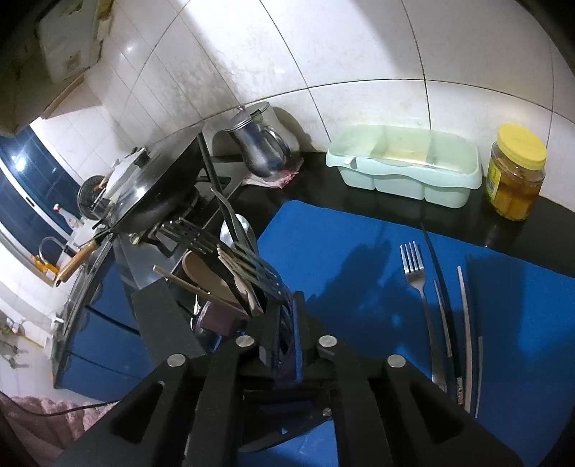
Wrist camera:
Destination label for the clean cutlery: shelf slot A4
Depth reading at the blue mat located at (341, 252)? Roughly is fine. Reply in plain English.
The depth is 29 centimetres.

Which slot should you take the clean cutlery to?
Shelf slot A4

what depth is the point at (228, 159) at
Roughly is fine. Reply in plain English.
Maybe 64 centimetres.

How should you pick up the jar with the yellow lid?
Grip its sides firmly, keeping it upright.

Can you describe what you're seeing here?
A kitchen with a black gripper reaching over a blue surface, where a fork and other slim utensils lie near a pale green divided container, a lidded jar, a metal jug and a stove with a pan.

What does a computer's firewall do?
Filters network traffic to block unwanted connections.

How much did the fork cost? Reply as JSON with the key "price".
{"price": "can't tell from the photo"}

